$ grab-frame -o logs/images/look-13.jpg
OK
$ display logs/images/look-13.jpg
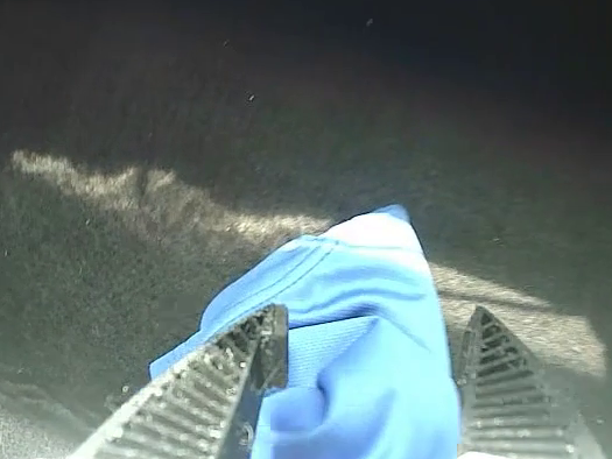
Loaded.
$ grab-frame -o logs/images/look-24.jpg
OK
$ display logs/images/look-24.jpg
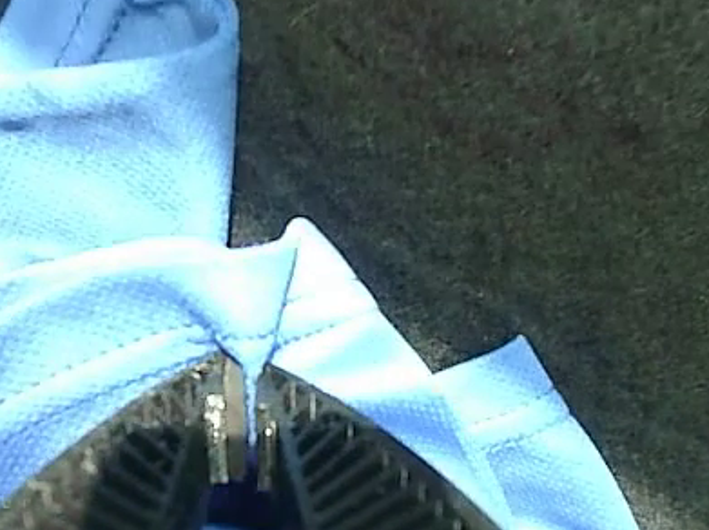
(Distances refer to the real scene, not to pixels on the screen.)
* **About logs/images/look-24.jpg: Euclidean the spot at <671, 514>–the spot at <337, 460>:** 4 inches
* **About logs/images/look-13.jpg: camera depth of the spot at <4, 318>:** 10 inches
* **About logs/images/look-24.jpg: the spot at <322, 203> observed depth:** 6 inches
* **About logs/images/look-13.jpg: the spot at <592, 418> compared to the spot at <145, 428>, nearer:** The spot at <145, 428>
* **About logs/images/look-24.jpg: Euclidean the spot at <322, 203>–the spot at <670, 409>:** 3 inches
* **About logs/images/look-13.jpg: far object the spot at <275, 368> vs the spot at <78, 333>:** The spot at <78, 333>
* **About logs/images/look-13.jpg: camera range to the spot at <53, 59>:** 12 inches
